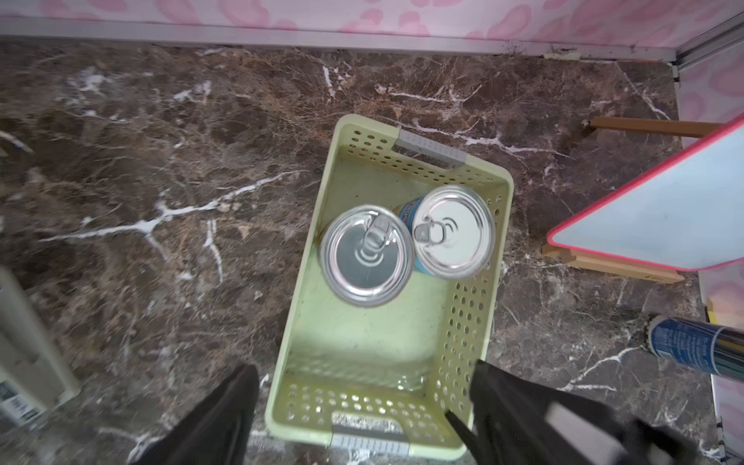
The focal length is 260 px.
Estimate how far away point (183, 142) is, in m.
0.307
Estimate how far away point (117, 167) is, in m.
0.293
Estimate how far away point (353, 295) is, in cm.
21.6
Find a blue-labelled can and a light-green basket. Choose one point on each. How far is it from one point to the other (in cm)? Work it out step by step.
Blue-labelled can: at (448, 218), depth ≈ 25.0 cm
Light-green basket: at (376, 369), depth ≈ 33.7 cm
Gap across the image ≈ 18.9 cm
Depth gap = 33.7 - 25.0 = 8.7 cm
Total distance = √(gap across the image² + depth gap²) = √(18.9² + 8.7²) = 20.8 cm
